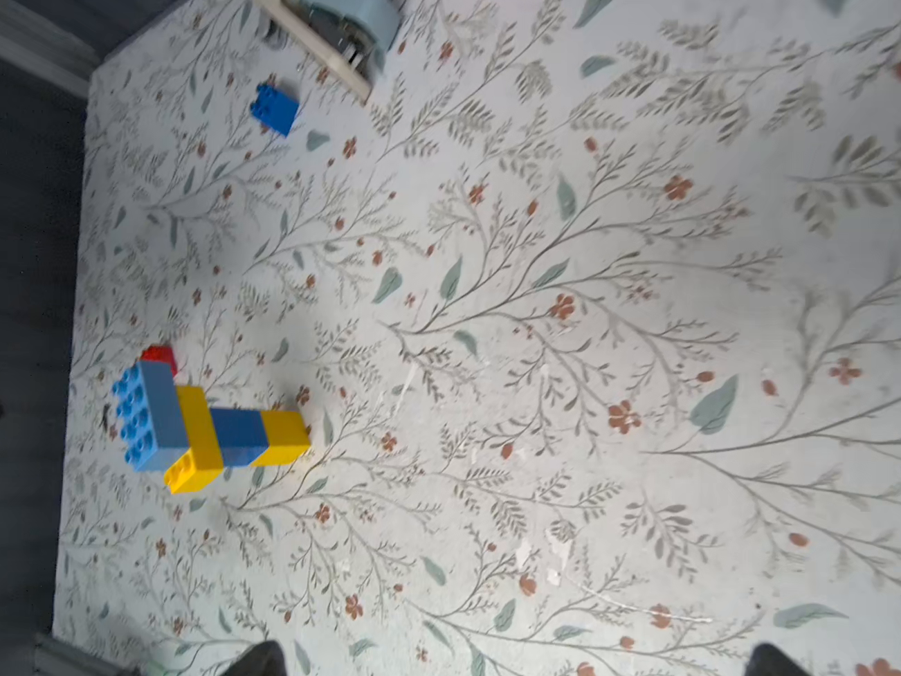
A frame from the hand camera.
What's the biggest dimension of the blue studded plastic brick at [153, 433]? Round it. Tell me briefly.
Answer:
Taking its longest dimension, the blue studded plastic brick at [153, 433] measures about 7 centimetres.
